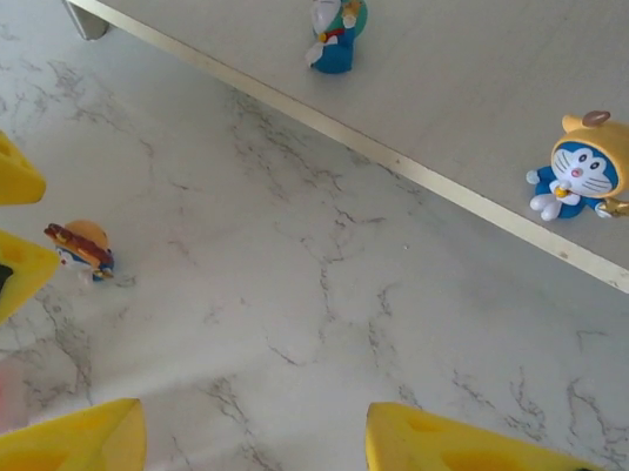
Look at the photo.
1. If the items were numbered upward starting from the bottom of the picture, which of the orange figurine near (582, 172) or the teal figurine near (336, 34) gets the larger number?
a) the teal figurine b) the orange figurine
a
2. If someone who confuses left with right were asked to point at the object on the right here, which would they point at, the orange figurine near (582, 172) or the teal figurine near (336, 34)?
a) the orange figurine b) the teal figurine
b
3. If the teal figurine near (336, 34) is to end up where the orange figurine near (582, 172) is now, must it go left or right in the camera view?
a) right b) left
a
